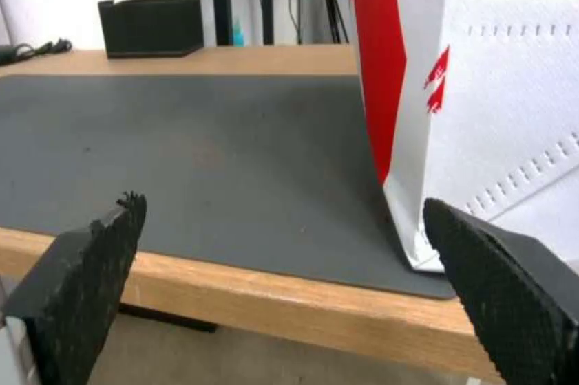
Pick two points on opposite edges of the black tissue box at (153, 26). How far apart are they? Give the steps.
True size ~ 23.0 cm
Edges: (103, 31), (202, 22)
Size in pixels = sqrt((202 - 103)**2 + (31 - 22)**2) = 99 px
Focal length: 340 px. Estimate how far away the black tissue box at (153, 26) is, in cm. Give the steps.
Depth = focal length * true size / size in pixels = 340 * 23.0 / 99 = 79.0 cm
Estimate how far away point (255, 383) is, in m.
1.09
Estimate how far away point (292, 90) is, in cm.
50.7
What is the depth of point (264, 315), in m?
0.22
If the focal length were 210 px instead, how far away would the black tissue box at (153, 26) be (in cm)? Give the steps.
Depth = focal length * true size / size in pixels = 210 * 23.0 / 99 = 48.8 cm
